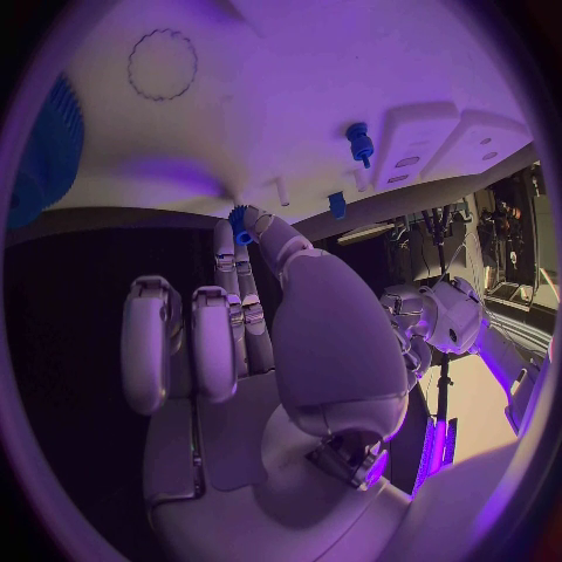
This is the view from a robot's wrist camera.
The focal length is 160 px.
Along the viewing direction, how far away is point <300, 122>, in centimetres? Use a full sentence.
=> The estimated depth of point <300, 122> from the camera is 6.7 cm.
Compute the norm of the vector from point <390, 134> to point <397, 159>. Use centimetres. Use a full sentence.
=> A string stretched from point <390, 134> to point <397, 159> would measure 3.9 cm.
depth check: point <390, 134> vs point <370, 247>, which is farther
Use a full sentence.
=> Between point <390, 134> and point <370, 247>, the object deeper in the scene is point <370, 247>.
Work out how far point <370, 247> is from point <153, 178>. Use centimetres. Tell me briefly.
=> Straight-line distance, point <370, 247> to point <153, 178>: 239.5 cm.
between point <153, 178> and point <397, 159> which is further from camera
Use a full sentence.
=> For point <153, 178> versus point <397, 159>, the deeper object is point <397, 159>.
